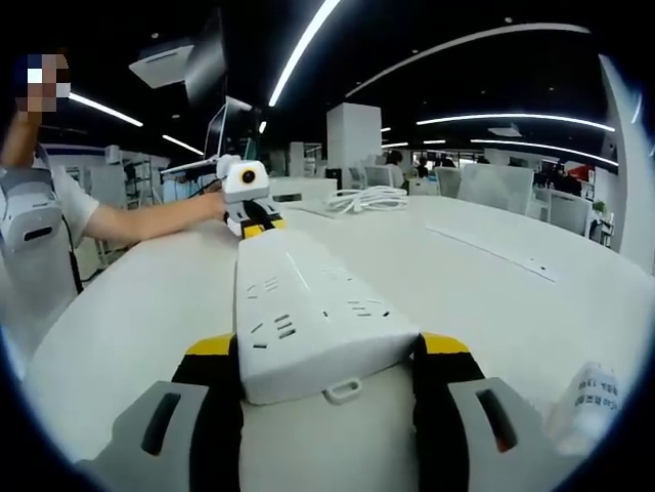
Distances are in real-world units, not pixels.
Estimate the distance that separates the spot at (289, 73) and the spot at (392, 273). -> Somewhere around 3.91 m.
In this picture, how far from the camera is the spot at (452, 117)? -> It's roughly 3.75 m from the lens.
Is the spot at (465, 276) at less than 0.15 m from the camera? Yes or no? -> No.
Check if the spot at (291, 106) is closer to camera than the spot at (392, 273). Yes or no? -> No.
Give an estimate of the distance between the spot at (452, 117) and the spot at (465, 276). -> Estimated: 5.40 m.
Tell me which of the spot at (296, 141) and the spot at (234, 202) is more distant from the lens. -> The spot at (296, 141) lies farther out.
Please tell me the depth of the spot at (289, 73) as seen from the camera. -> The spot at (289, 73) sits about 2.73 m away.
